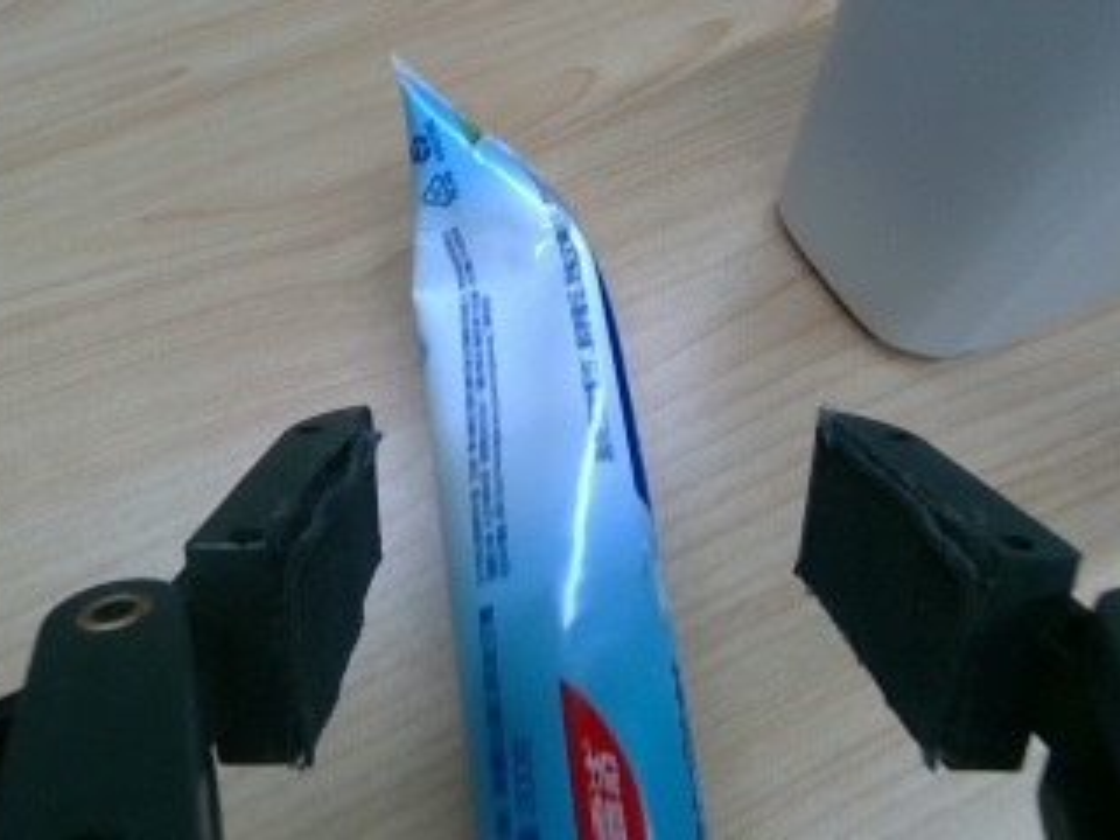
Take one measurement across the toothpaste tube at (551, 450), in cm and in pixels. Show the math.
Actual size ≈ 4.0 cm
Endpoints: (436, 464), (634, 440)
Size in pixels = √((634 − 436)² + (464 − 440)²) = 199 px
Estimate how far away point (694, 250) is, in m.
0.205
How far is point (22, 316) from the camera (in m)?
0.203
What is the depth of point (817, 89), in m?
0.174
